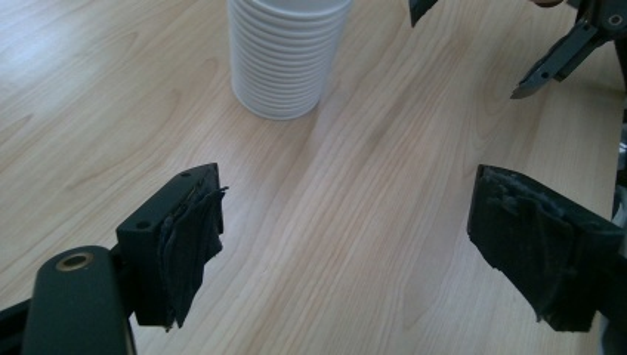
which one is more distant the spot at pixel (253, 79) or the spot at pixel (210, 46)
The spot at pixel (210, 46)

Distance between the spot at pixel (497, 113) and the spot at pixel (373, 234) please
Approximately 176 millimetres

From this vantage point, how far off is the spot at pixel (565, 318)?
Approximately 69 millimetres

Between the spot at pixel (497, 113) and the spot at pixel (135, 135), which is further from where the shot was taken?
The spot at pixel (497, 113)

